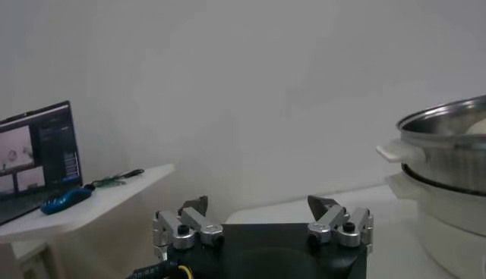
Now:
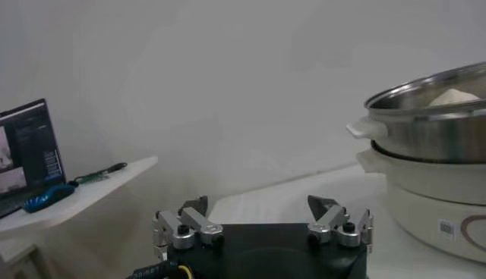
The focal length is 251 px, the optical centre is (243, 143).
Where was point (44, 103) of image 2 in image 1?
[68, 105]
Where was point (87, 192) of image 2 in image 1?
[104, 197]
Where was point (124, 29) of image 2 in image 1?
[150, 37]
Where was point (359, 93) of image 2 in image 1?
[385, 112]
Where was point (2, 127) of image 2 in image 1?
[27, 127]
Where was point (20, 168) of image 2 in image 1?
[40, 168]
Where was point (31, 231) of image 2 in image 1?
[47, 234]
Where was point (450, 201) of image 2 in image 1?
out of view
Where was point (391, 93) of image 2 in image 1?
[426, 114]
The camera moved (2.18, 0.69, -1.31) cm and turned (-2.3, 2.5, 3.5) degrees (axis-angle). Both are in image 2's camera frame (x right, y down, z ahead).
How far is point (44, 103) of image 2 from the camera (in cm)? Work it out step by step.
Match in image 1: (68, 105)
Lens distortion: small
With the camera's turn undone = (68, 105) rotated by (2.3, -2.5, -3.5) degrees = (48, 105)
Shift in x = 48 - 44 = 4 px, too small to triangulate
Estimated depth ≈ 71.0 cm
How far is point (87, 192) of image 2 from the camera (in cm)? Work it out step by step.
Match in image 1: (104, 197)
Lens distortion: small
With the camera's turn undone = (104, 197) rotated by (2.3, -2.5, -3.5) degrees = (94, 197)
Shift in x = 94 - 87 = 7 px, too small to triangulate
Estimated depth ≈ 51.7 cm
